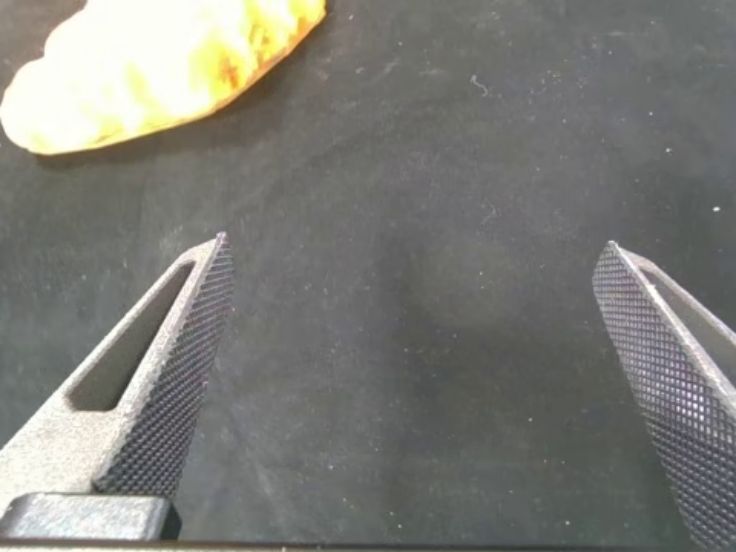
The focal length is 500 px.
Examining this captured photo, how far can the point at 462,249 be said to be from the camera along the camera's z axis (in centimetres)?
20.4

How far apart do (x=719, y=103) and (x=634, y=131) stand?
45mm

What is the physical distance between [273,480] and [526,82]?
0.662 feet

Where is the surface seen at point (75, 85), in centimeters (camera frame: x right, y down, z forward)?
(-12.1, -7.9, 20.8)

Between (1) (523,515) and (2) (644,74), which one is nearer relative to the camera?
(1) (523,515)

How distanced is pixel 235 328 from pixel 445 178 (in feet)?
0.350

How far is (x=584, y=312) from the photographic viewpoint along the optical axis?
0.635ft

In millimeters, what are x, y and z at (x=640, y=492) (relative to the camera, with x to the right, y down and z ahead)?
(95, 76, 170)

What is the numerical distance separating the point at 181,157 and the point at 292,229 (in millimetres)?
63

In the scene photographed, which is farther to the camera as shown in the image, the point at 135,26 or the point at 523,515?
the point at 135,26

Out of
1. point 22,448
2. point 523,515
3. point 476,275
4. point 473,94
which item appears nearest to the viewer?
point 22,448

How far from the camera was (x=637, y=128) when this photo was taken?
22.3 cm

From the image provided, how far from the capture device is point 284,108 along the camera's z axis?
0.229 m

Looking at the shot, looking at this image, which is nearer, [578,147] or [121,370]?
[121,370]

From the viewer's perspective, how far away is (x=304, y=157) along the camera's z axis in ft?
0.717

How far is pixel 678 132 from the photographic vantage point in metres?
0.221

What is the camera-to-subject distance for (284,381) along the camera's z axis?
0.617ft

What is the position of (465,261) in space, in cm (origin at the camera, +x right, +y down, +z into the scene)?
(4.0, -0.6, 20.2)

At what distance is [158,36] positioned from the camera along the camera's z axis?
204mm

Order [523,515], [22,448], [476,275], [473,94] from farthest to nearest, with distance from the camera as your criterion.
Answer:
1. [473,94]
2. [476,275]
3. [523,515]
4. [22,448]

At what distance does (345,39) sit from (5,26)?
0.174m

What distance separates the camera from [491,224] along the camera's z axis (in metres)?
0.207

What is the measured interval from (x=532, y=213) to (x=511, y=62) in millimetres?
79
